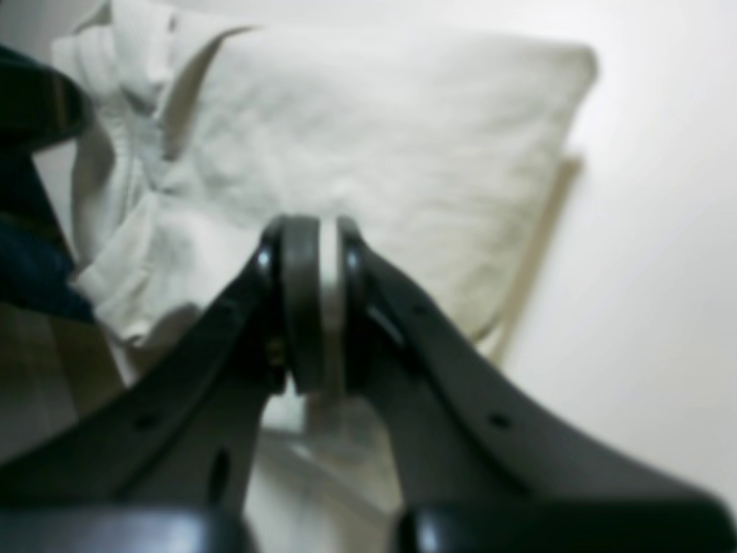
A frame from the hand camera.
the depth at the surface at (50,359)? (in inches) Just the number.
57.1
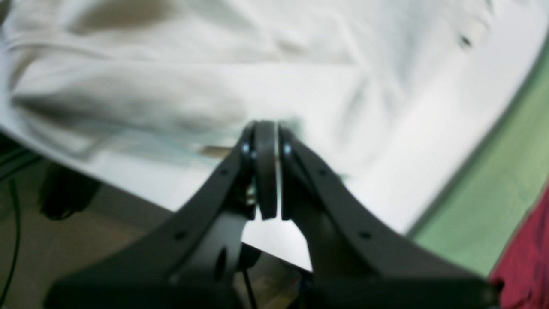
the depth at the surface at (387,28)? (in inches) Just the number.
7.6
